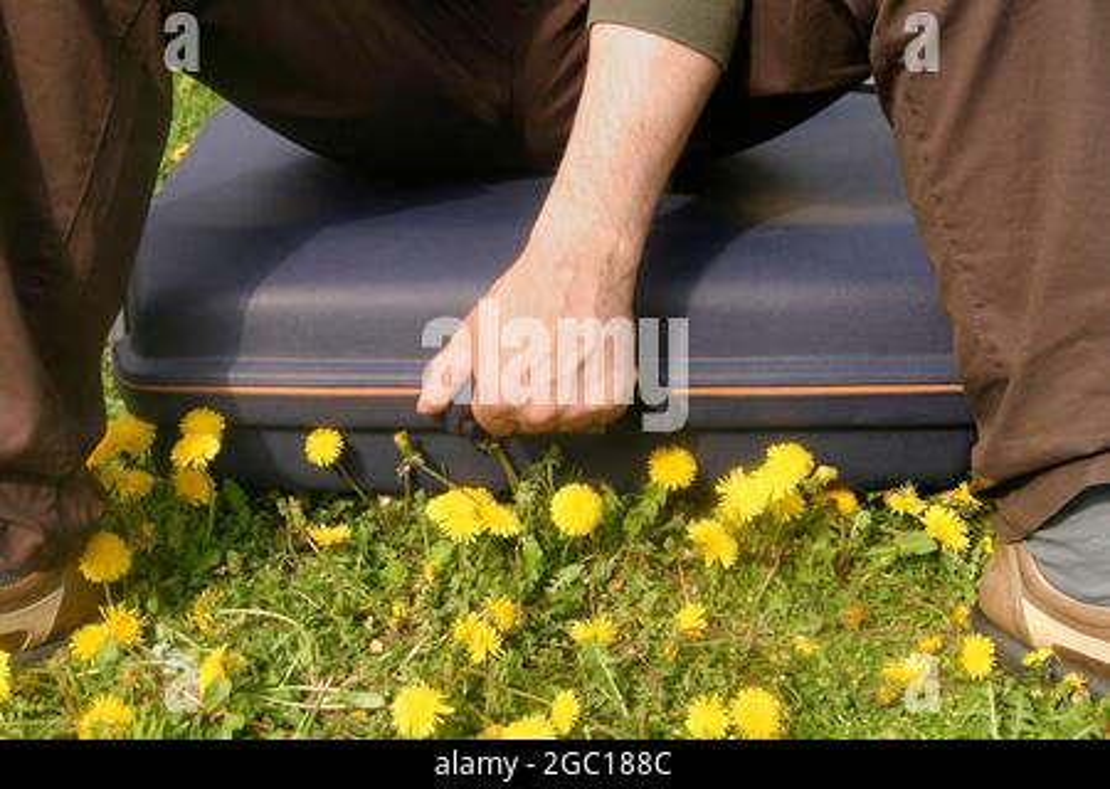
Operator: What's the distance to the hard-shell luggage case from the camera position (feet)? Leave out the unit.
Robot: 4.5
